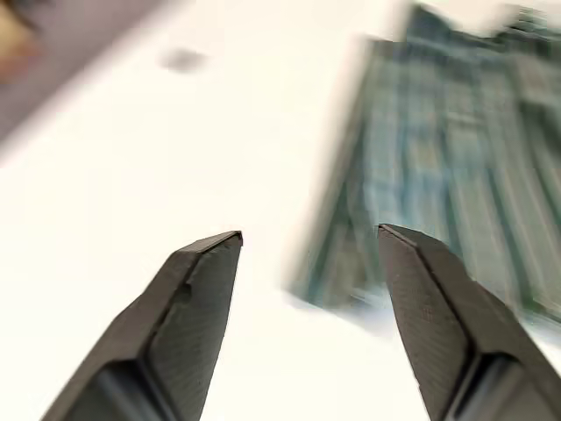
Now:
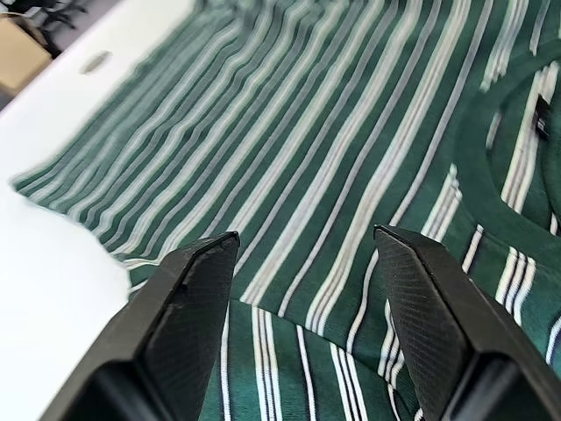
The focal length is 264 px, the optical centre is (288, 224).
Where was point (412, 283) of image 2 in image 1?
on the gripper
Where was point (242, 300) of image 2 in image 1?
hidden
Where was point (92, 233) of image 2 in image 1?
hidden
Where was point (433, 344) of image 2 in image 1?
on the gripper
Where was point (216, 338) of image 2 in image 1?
on the gripper
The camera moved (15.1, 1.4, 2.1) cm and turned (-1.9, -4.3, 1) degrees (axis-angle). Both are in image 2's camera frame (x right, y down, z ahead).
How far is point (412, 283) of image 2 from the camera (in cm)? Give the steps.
In image 1: it moves with the camera, so can't triangulate
Estimated depth ≈ 7.2 cm
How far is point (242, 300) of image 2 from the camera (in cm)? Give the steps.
In image 1: hidden, so can't triangulate
Estimated depth ≈ 17.4 cm
